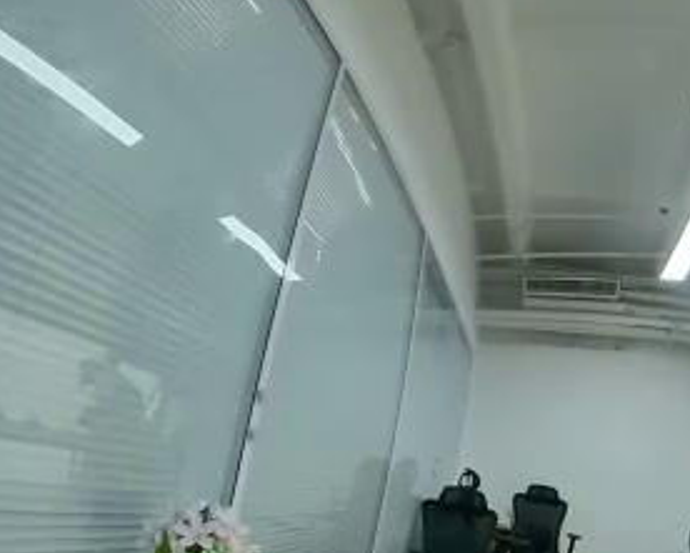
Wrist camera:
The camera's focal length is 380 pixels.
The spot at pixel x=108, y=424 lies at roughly 0.520 meters from the camera.
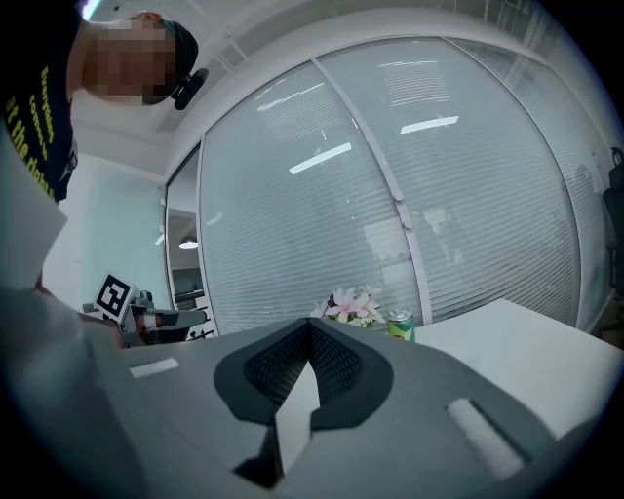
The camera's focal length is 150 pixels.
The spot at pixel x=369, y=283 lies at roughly 0.478 meters from the camera.
